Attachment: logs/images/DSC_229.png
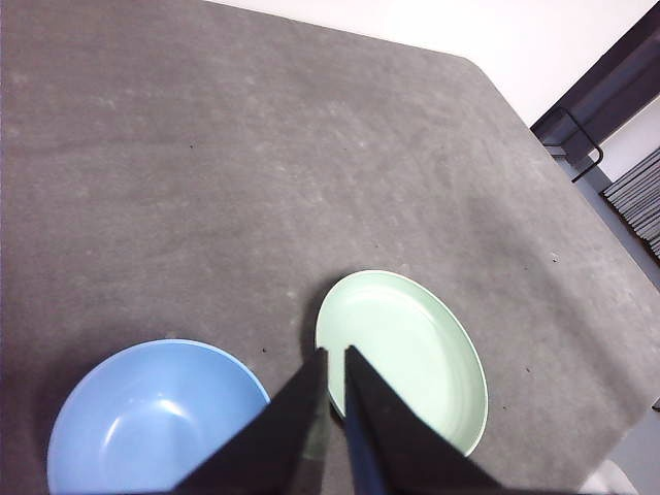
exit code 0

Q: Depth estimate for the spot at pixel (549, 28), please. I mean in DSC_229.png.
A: About 116.9 centimetres from the camera.
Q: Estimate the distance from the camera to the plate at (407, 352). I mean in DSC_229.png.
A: Somewhere near 49.1 centimetres.
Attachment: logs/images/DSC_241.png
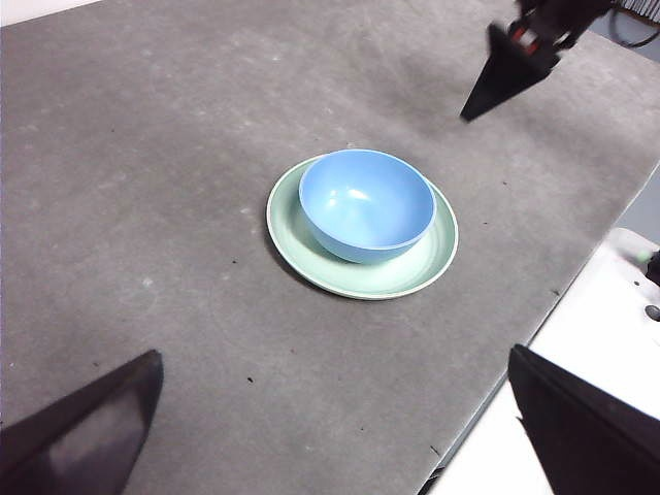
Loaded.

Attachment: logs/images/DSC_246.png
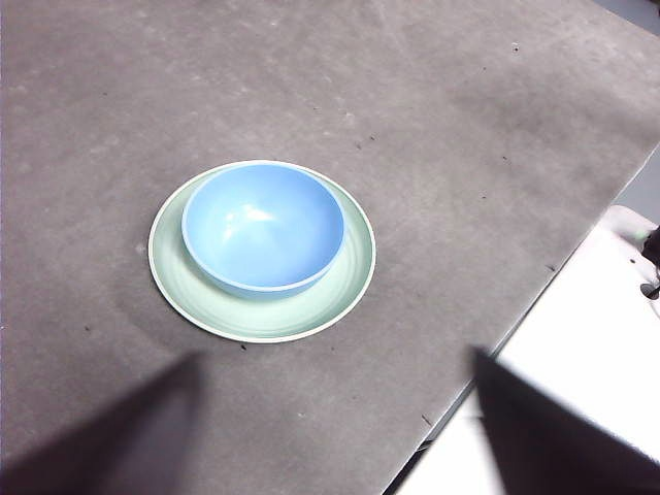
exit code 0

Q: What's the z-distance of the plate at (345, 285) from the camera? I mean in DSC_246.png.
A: Estimated at 42.5 centimetres.
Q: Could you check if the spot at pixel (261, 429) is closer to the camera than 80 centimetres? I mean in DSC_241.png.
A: Yes
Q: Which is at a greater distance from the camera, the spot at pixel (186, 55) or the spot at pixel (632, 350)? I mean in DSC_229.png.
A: The spot at pixel (632, 350) is more distant.
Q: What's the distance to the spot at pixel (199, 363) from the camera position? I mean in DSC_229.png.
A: The camera is 34.0 centimetres from the spot at pixel (199, 363).
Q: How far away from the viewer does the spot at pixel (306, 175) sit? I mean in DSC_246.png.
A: I'd estimate 44.7 centimetres.
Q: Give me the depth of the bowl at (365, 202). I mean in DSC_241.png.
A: 51.8 centimetres or so.
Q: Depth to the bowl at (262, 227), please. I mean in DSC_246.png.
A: Looks like 45.3 centimetres.
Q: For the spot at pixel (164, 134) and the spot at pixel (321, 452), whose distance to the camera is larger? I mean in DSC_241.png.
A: It would be the spot at pixel (164, 134).
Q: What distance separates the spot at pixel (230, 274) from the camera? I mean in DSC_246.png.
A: I'd estimate 41.8 centimetres.
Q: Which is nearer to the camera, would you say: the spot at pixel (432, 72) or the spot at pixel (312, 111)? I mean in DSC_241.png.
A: Going with the spot at pixel (312, 111).
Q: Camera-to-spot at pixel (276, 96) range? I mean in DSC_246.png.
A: Roughly 58.1 centimetres.
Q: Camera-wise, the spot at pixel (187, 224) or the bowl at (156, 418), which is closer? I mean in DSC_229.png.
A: That would be the bowl at (156, 418).
